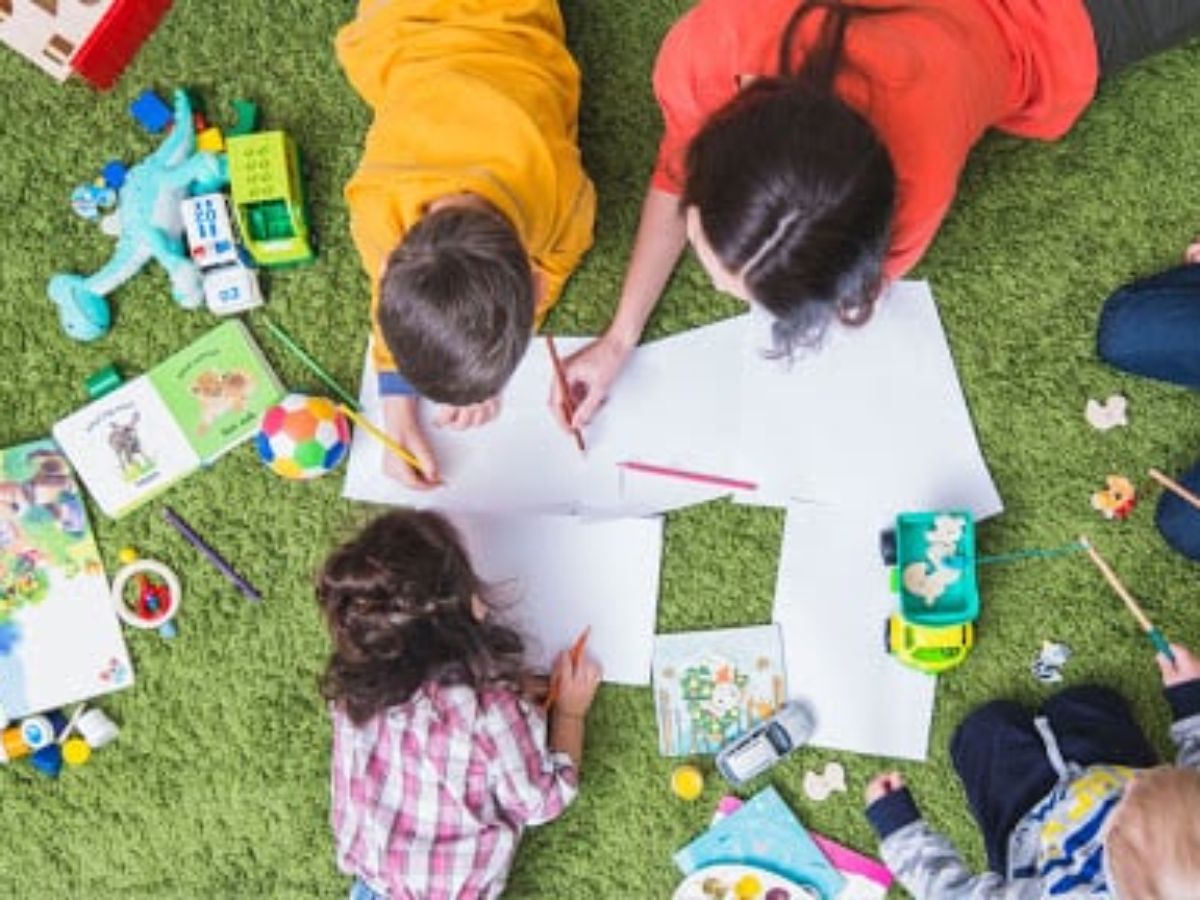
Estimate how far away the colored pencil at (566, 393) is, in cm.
132.7
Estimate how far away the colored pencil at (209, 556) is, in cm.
141.2
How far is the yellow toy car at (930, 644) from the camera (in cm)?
130.6
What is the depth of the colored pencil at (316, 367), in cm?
140.5
